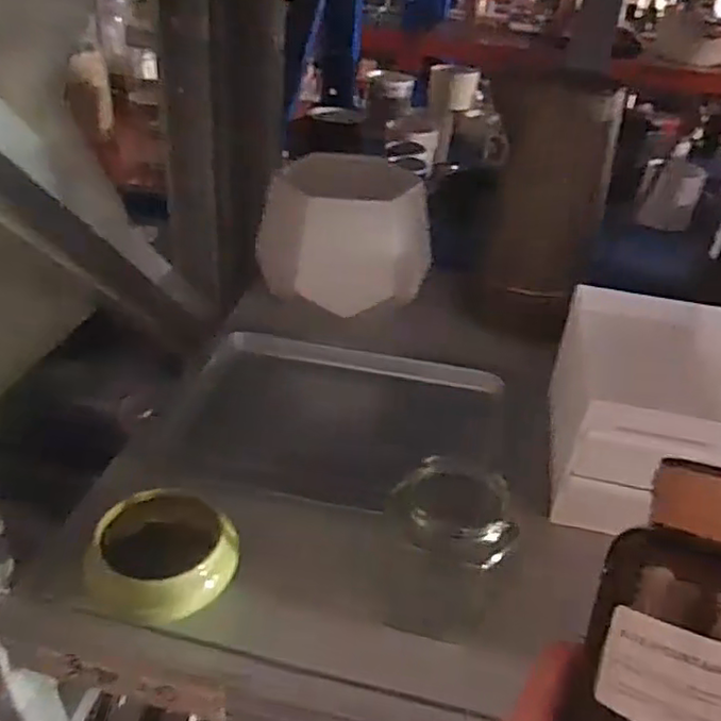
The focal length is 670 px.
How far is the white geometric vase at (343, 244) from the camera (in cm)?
74.2
